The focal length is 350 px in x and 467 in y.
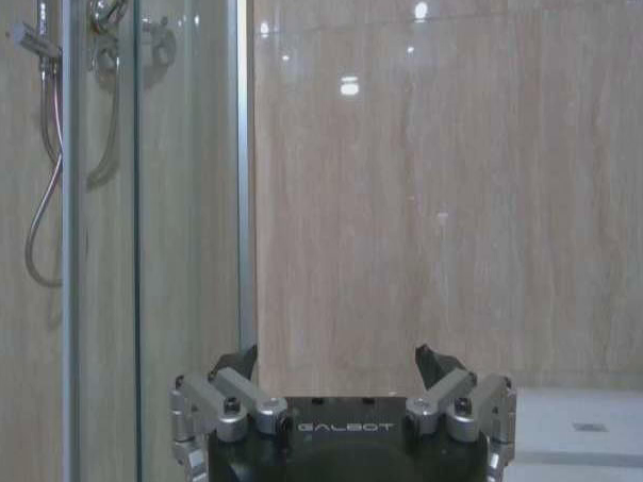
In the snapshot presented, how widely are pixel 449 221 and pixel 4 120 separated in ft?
3.162

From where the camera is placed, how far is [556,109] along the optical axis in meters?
0.736

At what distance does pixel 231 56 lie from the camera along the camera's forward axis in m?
0.755

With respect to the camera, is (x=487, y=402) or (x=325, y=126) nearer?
(x=487, y=402)

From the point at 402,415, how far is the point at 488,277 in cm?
69.0

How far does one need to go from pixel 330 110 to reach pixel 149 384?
0.556 metres

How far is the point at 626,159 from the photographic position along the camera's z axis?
714 mm

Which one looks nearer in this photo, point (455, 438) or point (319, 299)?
point (455, 438)

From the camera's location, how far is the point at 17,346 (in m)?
0.729

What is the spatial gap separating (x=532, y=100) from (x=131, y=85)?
762 mm

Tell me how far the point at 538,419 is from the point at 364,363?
0.331 meters

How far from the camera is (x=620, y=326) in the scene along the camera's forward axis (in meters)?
0.694

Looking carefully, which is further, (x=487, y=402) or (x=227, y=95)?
(x=227, y=95)

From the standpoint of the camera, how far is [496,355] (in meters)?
0.721

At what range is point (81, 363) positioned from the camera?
0.360 metres

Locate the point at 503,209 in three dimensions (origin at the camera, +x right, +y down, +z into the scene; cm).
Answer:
(39.0, -5.1, 74.0)

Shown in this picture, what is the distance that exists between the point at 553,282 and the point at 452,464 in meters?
0.754

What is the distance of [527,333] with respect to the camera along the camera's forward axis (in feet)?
2.353

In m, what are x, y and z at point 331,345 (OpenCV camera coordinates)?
(0.021, 0.173, 0.752)

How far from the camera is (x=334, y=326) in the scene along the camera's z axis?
75.6 cm

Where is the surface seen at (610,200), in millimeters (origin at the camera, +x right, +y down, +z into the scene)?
(603, -63, 714)
